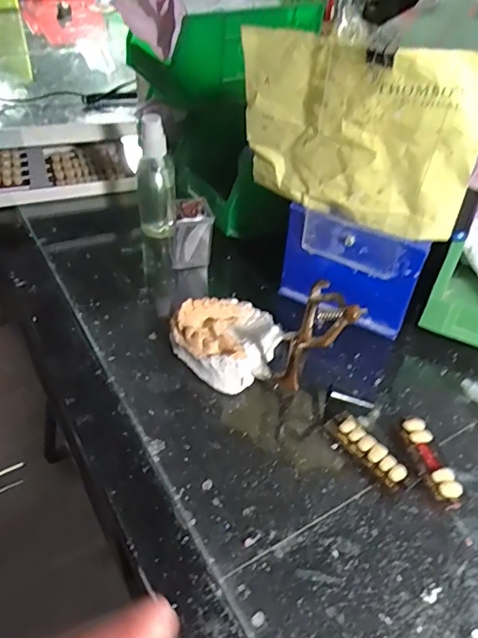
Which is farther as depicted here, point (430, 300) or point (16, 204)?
point (16, 204)

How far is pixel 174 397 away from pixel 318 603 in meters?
0.152

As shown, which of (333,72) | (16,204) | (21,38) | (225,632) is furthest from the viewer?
(21,38)

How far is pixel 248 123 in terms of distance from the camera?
348mm

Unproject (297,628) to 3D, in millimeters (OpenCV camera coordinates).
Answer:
(29, 152, 254)

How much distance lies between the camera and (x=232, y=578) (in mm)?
270

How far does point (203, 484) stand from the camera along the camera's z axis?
1.002 feet

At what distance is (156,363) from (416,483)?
18.8 cm

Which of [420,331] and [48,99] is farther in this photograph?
[48,99]

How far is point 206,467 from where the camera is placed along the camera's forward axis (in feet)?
1.031

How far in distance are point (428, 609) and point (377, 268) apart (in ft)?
0.693

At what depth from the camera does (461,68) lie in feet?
0.890

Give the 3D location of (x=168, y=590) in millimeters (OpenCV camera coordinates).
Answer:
(-36, 138, 263)

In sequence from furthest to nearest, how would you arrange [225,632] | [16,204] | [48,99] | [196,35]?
[48,99]
[16,204]
[196,35]
[225,632]

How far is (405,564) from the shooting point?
0.278 m

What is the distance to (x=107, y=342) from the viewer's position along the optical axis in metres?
0.383

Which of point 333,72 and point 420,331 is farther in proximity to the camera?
point 420,331

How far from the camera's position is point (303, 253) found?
1.327ft

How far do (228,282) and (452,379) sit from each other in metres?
0.214

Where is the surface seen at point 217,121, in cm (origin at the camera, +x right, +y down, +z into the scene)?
(-2.2, -20.1, 51.6)

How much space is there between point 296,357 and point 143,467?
0.387 ft

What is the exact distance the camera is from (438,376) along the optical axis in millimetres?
376

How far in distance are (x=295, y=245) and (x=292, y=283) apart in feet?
0.115
